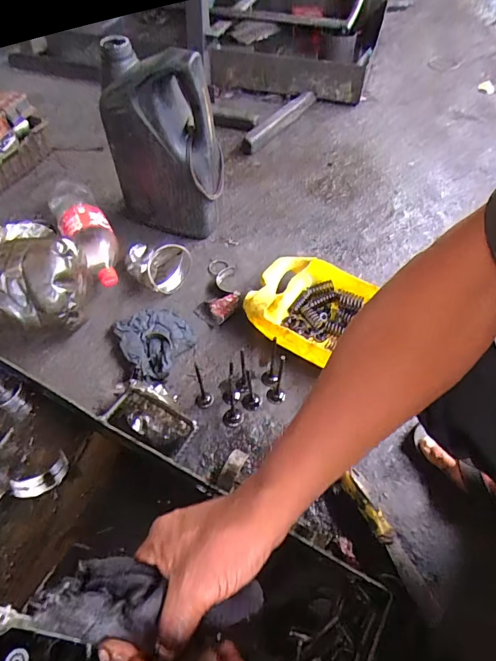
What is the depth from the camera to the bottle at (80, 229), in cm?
84.2
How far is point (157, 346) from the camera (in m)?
0.715
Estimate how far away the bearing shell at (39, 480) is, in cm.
57.7
